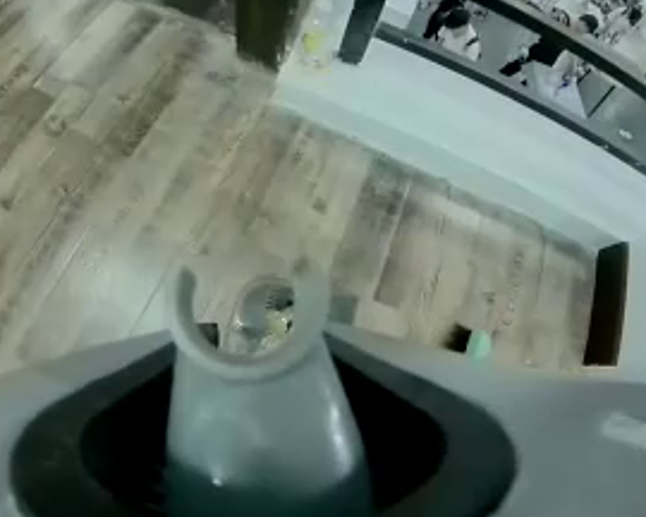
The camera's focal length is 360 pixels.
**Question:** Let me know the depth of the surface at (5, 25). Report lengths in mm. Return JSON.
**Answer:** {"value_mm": 709}

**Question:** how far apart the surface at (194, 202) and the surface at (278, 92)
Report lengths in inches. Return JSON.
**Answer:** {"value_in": 13.5}

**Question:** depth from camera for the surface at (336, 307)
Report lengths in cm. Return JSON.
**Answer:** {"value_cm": 79.2}

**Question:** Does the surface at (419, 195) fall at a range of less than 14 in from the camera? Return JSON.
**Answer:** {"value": false}

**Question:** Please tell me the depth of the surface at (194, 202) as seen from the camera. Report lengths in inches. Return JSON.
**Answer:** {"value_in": 30.1}

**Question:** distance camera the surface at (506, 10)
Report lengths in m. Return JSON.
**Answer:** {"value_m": 0.548}

